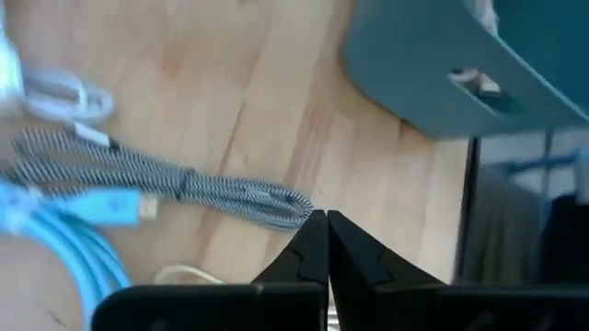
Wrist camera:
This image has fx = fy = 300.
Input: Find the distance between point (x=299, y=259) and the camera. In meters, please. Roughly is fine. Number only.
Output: 0.07
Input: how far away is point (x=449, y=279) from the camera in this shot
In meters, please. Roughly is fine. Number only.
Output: 0.27
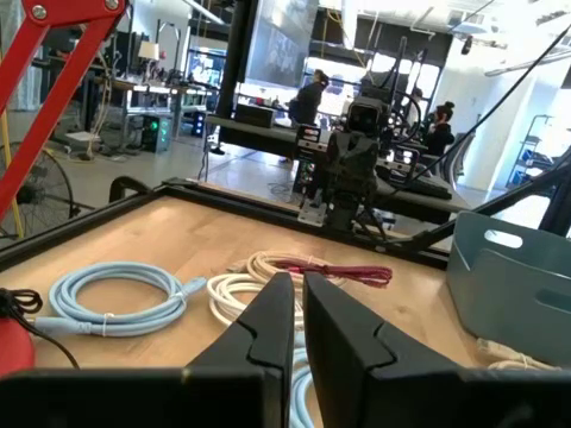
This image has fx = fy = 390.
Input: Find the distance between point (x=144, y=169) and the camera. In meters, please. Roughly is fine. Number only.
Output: 4.17
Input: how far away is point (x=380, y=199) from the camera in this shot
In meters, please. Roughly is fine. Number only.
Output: 1.03
